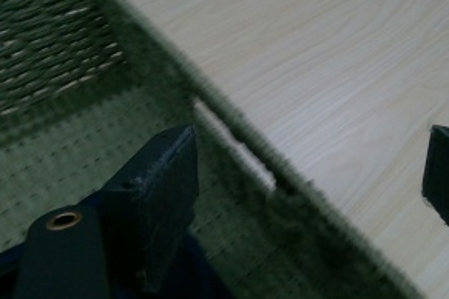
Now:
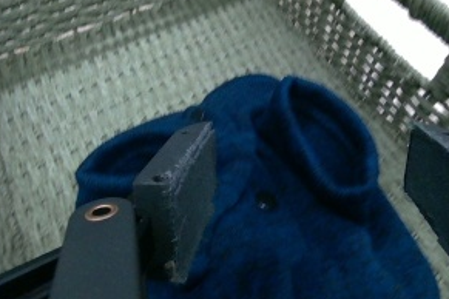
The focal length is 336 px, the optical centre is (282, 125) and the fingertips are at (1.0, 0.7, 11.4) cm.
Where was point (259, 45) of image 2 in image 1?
[134, 143]
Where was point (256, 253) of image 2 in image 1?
out of view
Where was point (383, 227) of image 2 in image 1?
out of view
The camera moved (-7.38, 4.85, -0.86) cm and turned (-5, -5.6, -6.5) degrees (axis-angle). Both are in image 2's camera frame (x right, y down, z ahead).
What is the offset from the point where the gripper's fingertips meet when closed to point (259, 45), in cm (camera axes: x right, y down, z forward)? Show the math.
Match in image 1: (134, 143)
Lens distortion: small
With the camera's turn undone = (134, 143) rotated by (5, 5.6, 6.5) degrees = (172, 99)
Disparity in x = 172 - 259 = -87 px
Pixels from centre = 172 - 282 = -110 px
Depth = (focal length · move right - pixels from centre · move ahead) / disparity = (336 · (-7.38) - (-110) · (-0.86)) / (-87) = (-2479.68 - 94.6) / (-87) = -2574.28 / (-87) = 29.6 cm
Right of the camera = (x - centre x) · depth / focal length = (259 - 282) · 29.6 / 336 = -2.0 cm
Down from the camera = (y - centre y) · depth / focal length = (45 - 125) · 29.6 / 336 = -7.0 cm
From the fingertips = (right, down, depth) - fingertips = (-2.0, -7.0, 29.6) - (1.0, 0.7, 11.4) = (-3.0, -7.7, 18.2) cm
Between the fingers? no
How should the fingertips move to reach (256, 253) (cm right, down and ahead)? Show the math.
Match in image 1: out of view, so can't triangulate
Depth by eye ≈ 16.9 cm
Right of the camera = (x - centre x) · depth / focal length = (256 - 282) · 16.9 / 336 = -1.3 cm
Down from the camera = (y - centre y) · depth / focal length = (253 - 125) · 16.9 / 336 = 6.4 cm
From the fingertips = (right, down, depth) - fingertips = (-1.3, 6.4, 16.9) - (1.0, 0.7, 11.4) = (-2.3, 5.7, 5.5) cm
Between the fingers? no
